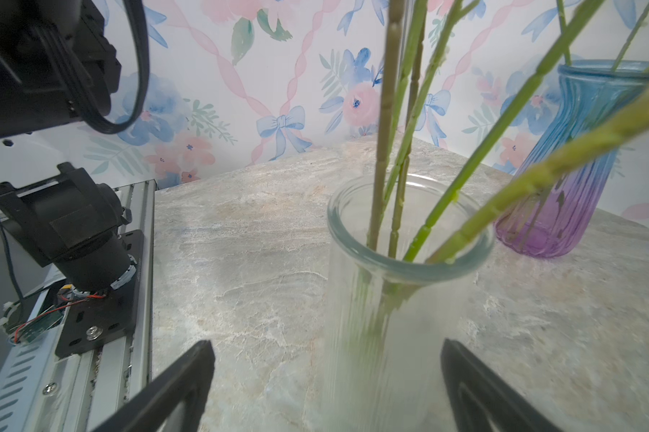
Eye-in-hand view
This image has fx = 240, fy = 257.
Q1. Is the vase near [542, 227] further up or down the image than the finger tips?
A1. Up

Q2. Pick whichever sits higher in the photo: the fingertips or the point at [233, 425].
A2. The fingertips

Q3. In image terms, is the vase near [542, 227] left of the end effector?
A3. Nope

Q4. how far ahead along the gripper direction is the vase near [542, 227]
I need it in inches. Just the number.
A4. 8.8

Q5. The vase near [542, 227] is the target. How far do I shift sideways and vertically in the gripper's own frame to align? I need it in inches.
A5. right by 11.7, down by 2.9

